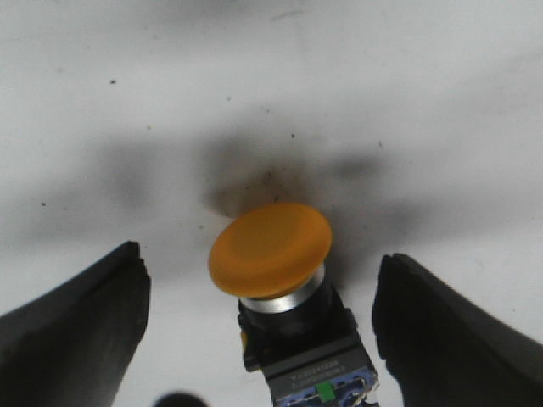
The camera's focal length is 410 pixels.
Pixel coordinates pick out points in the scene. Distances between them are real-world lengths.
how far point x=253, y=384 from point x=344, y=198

3 inches

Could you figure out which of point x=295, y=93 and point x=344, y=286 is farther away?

point x=344, y=286

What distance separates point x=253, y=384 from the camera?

7 inches

